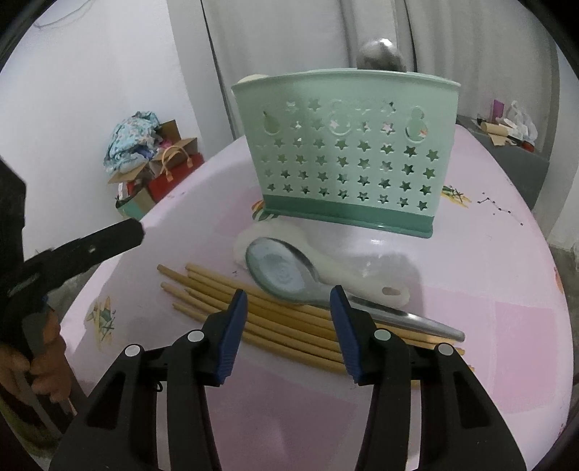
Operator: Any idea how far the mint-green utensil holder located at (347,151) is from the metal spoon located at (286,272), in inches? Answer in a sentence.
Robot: Measured in 3D, the distance from the mint-green utensil holder located at (347,151) to the metal spoon located at (286,272) is 4in.
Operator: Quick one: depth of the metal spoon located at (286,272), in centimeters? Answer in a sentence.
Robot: The metal spoon located at (286,272) has a depth from the camera of 17cm.
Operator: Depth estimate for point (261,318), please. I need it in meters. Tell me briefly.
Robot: Point (261,318) appears at a camera distance of 0.15m.
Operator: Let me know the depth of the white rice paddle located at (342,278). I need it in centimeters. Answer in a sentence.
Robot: The white rice paddle located at (342,278) lies at roughly 17cm from the camera.
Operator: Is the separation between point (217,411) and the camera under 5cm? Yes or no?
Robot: No
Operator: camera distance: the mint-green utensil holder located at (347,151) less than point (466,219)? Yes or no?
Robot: Yes
